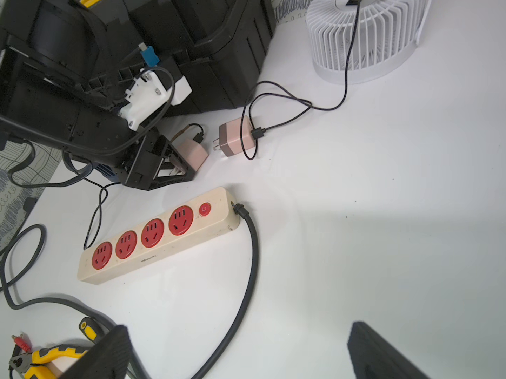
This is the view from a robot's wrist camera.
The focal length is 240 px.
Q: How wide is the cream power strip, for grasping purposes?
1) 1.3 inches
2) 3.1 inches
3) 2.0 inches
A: 3
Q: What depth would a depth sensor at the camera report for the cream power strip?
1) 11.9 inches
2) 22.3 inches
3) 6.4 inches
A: 1
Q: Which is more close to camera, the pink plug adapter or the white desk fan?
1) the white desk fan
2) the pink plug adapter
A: 1
